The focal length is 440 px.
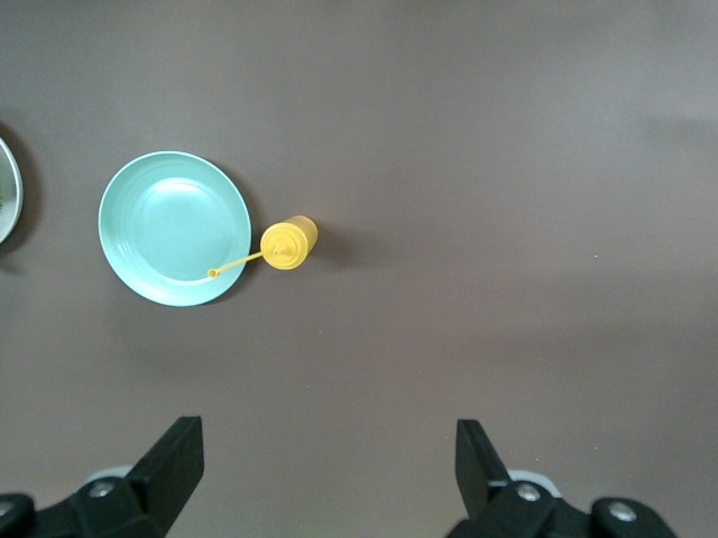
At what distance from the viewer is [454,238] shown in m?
0.569

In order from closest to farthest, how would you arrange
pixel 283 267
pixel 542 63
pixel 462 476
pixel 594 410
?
pixel 462 476 < pixel 283 267 < pixel 542 63 < pixel 594 410

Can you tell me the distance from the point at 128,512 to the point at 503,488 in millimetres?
89

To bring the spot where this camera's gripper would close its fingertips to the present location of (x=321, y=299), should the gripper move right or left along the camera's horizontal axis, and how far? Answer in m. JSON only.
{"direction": "left", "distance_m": 0.044}

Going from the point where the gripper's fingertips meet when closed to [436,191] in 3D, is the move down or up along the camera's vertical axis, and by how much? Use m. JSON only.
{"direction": "up", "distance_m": 0.163}

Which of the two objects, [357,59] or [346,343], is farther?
[346,343]

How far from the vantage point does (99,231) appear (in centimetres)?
58.2

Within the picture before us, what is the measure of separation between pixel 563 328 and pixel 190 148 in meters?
0.552

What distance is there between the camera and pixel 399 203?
562mm

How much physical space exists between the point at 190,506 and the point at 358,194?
0.536 m

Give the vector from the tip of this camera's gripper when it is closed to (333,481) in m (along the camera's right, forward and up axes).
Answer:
(-0.031, 0.480, -0.254)

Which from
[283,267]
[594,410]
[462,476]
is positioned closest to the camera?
[462,476]

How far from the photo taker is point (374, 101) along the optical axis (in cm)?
54.0

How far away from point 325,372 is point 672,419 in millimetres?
498

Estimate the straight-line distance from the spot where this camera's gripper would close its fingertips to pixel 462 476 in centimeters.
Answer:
5.0

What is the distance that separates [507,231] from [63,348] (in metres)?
0.640

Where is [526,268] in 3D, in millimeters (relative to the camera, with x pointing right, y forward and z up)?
(219, 575, 3)

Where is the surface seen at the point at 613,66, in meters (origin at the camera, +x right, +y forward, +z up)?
(0.308, 0.526, 0.251)

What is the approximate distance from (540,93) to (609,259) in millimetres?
234

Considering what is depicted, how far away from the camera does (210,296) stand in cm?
56.9

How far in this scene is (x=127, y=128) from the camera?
0.555 meters

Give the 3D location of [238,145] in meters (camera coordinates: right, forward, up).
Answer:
(-0.158, 0.555, 0.161)

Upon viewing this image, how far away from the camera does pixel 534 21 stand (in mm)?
519

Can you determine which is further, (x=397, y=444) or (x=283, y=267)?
(x=397, y=444)

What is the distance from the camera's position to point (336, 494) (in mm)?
648

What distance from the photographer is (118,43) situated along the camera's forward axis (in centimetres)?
53.6

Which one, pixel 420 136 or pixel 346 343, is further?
pixel 346 343
